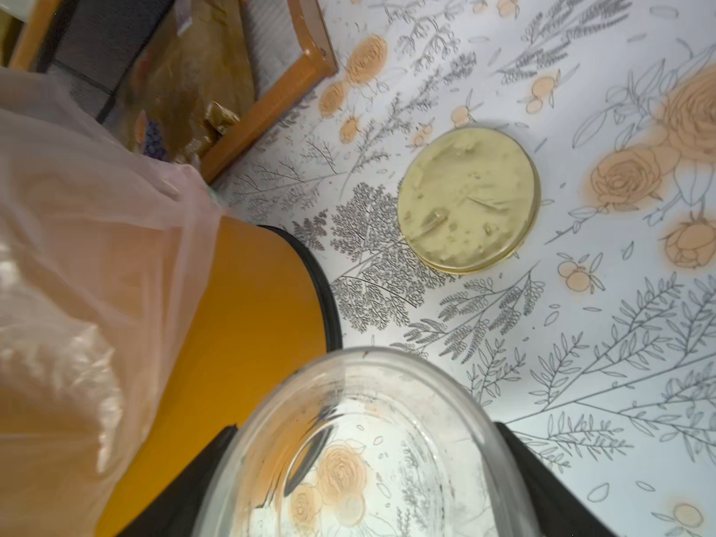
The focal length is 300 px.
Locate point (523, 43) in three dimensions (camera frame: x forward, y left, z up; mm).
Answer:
(187, -103, 131)

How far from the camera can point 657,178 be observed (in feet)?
0.473

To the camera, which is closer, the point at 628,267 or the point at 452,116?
the point at 628,267

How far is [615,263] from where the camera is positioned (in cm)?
14.8

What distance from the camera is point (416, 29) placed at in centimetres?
23.1

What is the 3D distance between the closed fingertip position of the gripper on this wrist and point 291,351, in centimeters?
11.1

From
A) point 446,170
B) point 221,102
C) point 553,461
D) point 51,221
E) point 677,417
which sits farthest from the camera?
point 221,102

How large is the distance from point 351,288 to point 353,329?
2.8 cm

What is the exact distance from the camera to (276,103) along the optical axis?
27.3 cm

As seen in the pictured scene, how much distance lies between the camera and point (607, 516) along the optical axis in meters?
0.137

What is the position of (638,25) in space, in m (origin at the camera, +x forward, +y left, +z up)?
(0.156, -0.147, 0.119)

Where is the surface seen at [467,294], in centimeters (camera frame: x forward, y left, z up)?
(18.4, -6.8, -1.5)

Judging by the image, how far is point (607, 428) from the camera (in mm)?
141

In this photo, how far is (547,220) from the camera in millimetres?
167

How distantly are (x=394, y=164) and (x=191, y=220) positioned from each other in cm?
14.2

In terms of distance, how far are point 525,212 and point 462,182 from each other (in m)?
0.039

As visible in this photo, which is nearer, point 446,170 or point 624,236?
point 624,236

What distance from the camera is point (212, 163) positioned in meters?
0.318

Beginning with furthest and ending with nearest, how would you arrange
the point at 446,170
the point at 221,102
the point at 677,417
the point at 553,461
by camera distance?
the point at 221,102, the point at 446,170, the point at 553,461, the point at 677,417

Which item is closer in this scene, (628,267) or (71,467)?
(71,467)

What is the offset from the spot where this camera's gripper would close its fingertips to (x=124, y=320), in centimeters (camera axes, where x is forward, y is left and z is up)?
(1.5, 8.6, 3.4)

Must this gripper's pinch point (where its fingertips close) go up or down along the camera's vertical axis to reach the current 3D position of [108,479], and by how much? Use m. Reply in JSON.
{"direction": "down", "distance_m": 0.018}

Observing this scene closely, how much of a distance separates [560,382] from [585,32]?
0.182 m

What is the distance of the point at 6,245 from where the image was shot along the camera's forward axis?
3.34 inches

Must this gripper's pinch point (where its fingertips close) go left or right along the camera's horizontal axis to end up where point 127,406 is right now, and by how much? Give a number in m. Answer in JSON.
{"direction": "left", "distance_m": 0.083}

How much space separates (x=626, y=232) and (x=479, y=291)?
0.074 m

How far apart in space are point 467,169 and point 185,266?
162 millimetres
